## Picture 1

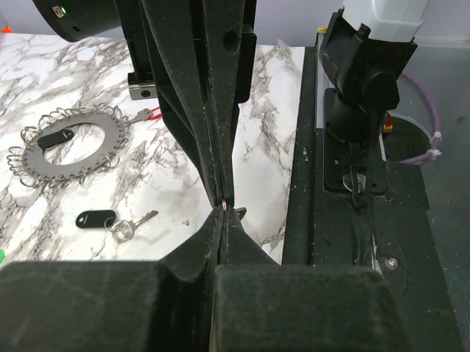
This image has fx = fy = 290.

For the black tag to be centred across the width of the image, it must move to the right.
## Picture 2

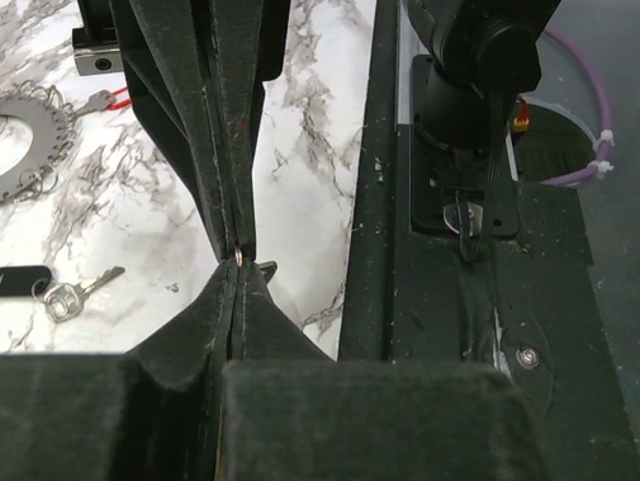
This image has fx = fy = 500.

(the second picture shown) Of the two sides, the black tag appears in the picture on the left.
